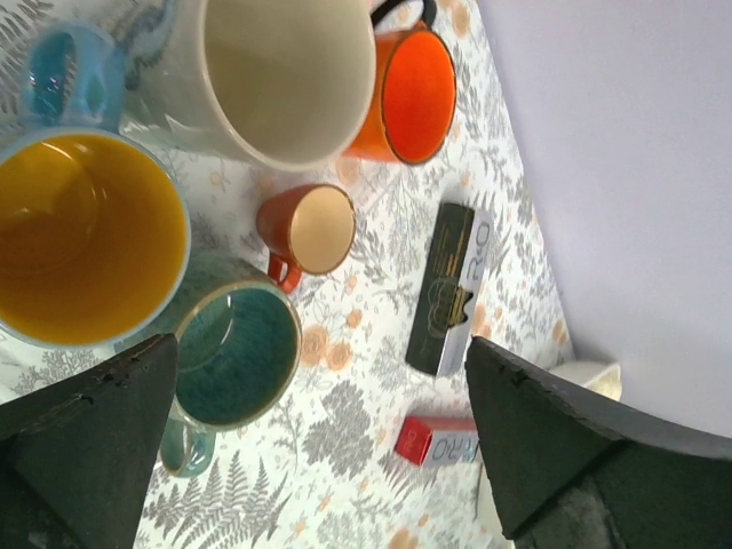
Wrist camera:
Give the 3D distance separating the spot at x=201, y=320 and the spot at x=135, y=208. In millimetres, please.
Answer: 124 mm
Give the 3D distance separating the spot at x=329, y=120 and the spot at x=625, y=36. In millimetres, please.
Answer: 372 mm
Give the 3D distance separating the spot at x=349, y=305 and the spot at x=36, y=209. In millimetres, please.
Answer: 280 mm
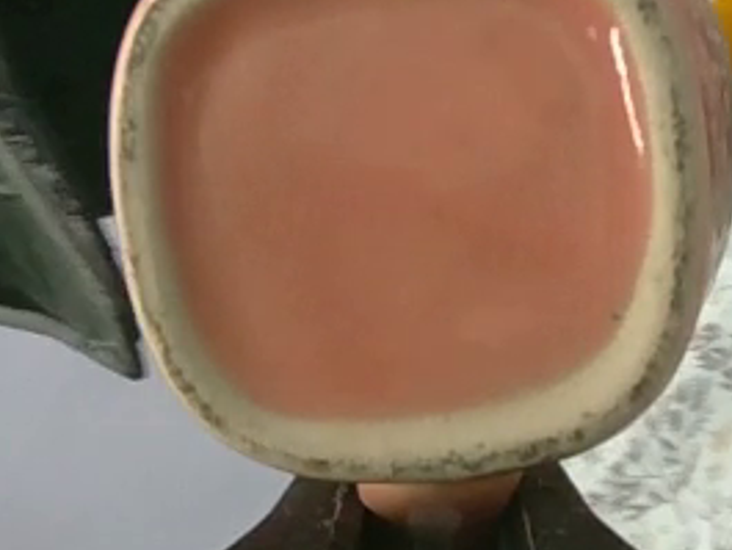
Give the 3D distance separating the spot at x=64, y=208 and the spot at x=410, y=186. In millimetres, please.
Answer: 85 mm
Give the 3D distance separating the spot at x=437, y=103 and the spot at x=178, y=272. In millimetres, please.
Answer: 26 mm
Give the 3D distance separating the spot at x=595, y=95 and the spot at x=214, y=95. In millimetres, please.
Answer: 31 mm
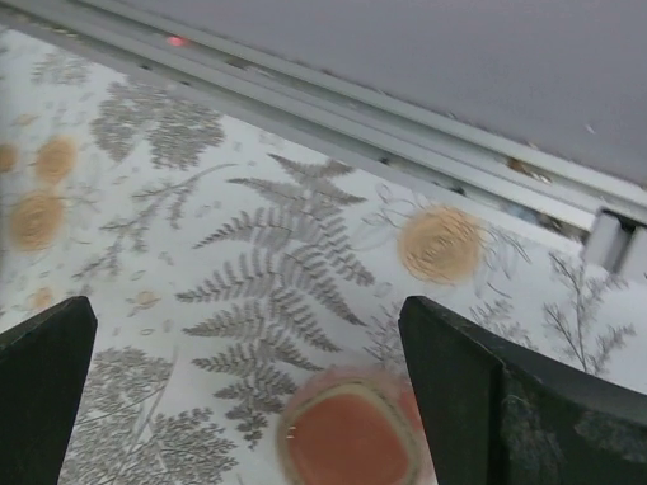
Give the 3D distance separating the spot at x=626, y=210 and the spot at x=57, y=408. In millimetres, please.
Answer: 295 mm
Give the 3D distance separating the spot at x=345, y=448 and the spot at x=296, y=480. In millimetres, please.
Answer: 28 mm
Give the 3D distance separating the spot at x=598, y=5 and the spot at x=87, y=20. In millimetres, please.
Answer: 321 mm
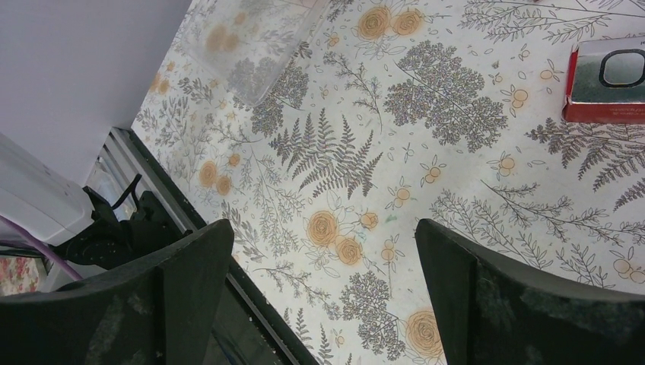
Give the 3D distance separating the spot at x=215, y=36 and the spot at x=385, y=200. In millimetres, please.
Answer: 397 mm
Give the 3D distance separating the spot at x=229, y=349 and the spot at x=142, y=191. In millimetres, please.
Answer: 313 mm
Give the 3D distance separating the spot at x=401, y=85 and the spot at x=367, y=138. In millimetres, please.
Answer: 65 mm
